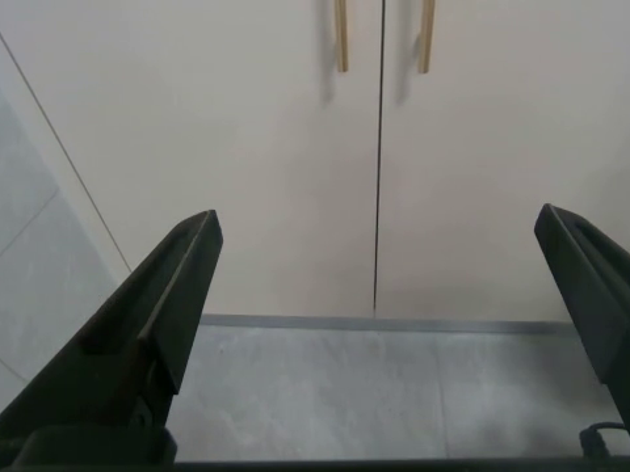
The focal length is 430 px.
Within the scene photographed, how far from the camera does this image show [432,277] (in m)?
0.642

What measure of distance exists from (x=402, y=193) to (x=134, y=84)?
33.0 centimetres

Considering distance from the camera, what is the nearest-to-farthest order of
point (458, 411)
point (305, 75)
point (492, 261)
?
point (305, 75) → point (492, 261) → point (458, 411)

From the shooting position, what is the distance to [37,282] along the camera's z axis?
56.1cm

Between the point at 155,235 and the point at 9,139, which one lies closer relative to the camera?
the point at 9,139

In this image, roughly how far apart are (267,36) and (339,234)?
0.892ft

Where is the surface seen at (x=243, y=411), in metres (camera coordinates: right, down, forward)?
(-0.123, 0.301, 0.739)

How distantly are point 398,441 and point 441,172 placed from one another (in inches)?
17.57

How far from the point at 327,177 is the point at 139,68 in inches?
9.27

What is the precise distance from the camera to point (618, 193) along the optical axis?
1.640 ft

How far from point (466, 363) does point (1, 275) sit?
71.1cm

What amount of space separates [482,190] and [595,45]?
0.193 metres

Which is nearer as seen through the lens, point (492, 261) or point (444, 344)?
point (492, 261)

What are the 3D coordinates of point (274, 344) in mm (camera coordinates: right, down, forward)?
(-77, 208, 827)

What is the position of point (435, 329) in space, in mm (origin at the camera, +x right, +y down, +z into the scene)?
(232, 182, 812)

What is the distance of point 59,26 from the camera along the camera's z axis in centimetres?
44.6

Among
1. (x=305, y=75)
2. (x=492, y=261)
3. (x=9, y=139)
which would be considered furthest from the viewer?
(x=492, y=261)

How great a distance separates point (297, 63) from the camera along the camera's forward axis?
1.448 ft

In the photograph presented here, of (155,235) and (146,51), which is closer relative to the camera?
(146,51)

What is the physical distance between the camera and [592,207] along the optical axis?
0.518m

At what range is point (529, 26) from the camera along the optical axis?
0.388 m

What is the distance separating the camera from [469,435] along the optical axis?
0.677 metres

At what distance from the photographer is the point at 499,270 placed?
0.615 metres
